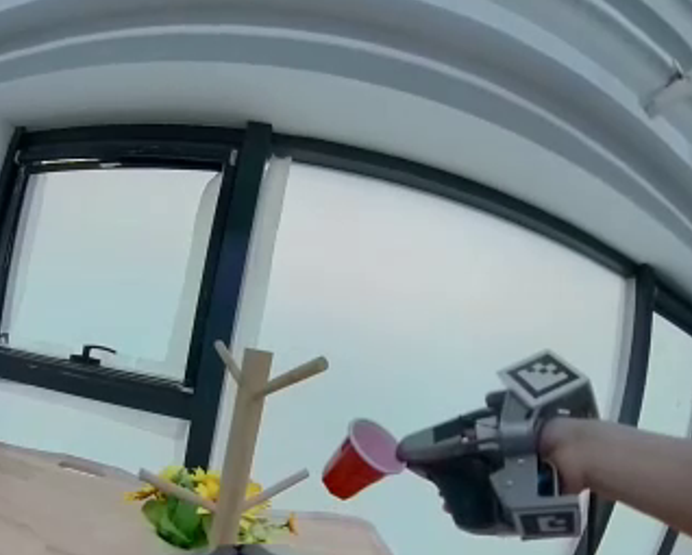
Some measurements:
**What distance separates the point at (5, 129) from the camera in centimeters? Format: JSON**
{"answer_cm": 80.4}

**Would you say the point at (425, 423) is behind the point at (149, 425), depth-wise, from the camera's view? Format: JSON**
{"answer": true}

**How far off is the point at (466, 432) from whoever took this picture in centimeters? Format: JSON**
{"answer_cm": 29.9}

**Where along the depth axis is the point at (316, 442), counting from the camera in centimeters? Format: JSON**
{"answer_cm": 95.7}

